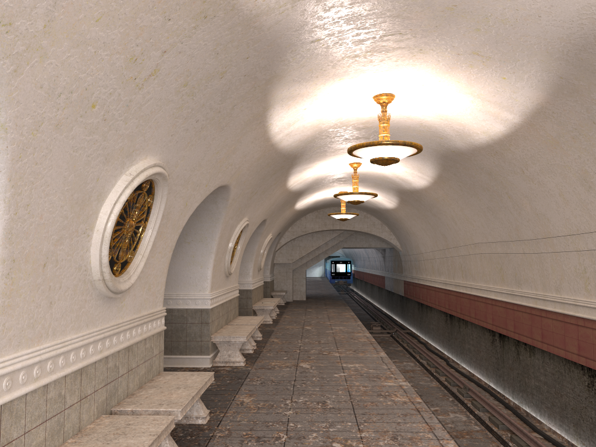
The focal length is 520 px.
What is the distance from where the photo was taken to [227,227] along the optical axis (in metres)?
9.07

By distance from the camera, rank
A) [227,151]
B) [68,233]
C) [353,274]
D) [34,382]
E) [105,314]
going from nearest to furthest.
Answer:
[34,382] → [68,233] → [105,314] → [227,151] → [353,274]

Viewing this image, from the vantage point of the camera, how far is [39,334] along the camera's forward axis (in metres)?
3.29

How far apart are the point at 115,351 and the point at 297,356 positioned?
5530 millimetres

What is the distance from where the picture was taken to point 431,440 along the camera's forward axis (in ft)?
16.7

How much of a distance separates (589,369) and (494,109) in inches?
157

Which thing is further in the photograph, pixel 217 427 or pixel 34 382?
pixel 217 427

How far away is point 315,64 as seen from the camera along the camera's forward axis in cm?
540

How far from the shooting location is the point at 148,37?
3128mm

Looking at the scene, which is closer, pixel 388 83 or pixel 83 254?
pixel 83 254

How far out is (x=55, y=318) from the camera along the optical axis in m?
3.48

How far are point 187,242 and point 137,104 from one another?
5278 millimetres

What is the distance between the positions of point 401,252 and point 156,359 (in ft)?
54.9

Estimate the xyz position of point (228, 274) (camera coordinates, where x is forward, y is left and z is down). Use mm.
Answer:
(10203, 1375, 1007)

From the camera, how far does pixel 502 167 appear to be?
812 cm

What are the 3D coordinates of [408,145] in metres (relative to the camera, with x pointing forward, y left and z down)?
(6.55, -1.41, -0.99)

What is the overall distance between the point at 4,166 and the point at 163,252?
10.5 ft

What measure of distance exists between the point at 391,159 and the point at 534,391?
5.45 m

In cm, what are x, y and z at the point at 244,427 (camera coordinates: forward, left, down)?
(551, 57, 218)

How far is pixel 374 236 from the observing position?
2210 centimetres

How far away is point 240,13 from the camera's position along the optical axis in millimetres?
3689

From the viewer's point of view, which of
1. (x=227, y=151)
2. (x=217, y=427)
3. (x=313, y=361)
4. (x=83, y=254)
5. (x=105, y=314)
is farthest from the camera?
(x=313, y=361)
